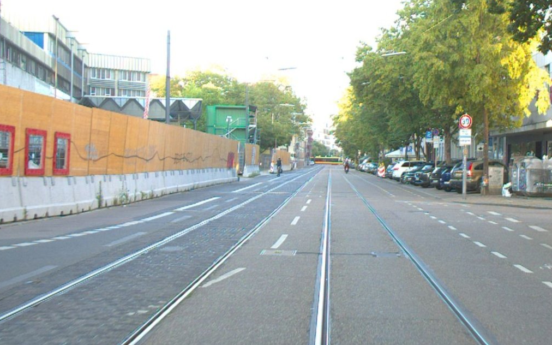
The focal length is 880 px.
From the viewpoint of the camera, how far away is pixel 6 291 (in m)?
9.91

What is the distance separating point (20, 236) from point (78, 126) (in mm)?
9873

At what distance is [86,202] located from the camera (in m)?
26.6

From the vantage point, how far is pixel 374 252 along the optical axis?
46.6 ft

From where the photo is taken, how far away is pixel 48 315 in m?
8.49

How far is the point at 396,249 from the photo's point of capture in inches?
584

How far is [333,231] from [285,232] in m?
1.28

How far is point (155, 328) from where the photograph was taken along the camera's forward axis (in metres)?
7.88

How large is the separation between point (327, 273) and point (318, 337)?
4.31 m

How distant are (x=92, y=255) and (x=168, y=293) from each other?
388 centimetres

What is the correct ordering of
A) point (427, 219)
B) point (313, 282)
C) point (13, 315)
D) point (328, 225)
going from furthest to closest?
1. point (427, 219)
2. point (328, 225)
3. point (313, 282)
4. point (13, 315)

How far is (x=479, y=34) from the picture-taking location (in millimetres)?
39829

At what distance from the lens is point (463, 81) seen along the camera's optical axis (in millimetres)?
40384

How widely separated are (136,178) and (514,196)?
15.0 meters

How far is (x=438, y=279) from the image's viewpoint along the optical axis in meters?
11.3

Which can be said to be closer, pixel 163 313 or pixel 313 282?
pixel 163 313

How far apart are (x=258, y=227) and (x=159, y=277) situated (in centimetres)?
823

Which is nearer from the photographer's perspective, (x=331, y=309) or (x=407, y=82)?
(x=331, y=309)

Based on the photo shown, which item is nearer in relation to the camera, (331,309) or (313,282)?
(331,309)

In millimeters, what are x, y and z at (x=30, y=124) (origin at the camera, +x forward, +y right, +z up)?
(22336, -6051, 1147)

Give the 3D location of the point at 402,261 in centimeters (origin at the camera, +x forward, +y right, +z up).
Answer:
(1319, 191, -127)

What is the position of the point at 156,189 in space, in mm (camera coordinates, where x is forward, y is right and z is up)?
(36888, -4908, -647)

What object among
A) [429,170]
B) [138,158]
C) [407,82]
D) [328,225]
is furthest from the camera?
[429,170]
